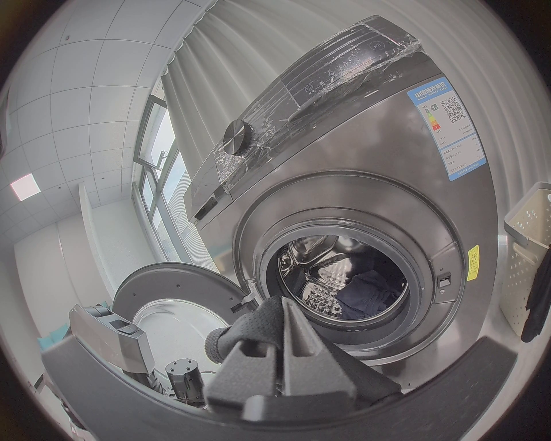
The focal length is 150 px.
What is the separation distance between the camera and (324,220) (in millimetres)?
203

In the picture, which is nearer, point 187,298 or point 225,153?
point 225,153

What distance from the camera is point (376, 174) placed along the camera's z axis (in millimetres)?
147

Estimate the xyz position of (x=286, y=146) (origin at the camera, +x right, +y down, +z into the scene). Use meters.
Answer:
(0.015, -0.099, 0.188)

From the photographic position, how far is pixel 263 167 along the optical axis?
218 mm

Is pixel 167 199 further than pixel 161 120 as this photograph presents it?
Yes

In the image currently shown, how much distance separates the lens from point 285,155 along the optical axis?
0.194 metres

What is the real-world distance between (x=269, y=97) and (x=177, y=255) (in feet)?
9.466

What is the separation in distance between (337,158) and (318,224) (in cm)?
9.3

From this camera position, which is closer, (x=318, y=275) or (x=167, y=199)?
(x=318, y=275)

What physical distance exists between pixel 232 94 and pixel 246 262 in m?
0.991

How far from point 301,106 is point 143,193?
414.6 centimetres

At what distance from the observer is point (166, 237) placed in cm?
241.6

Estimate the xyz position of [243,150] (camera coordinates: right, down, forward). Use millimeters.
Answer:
(-50, -108, 216)

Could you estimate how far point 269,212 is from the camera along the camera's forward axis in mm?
256

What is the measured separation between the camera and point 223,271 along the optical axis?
392 mm

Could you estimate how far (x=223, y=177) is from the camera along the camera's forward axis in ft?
0.855

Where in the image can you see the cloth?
(247, 330)
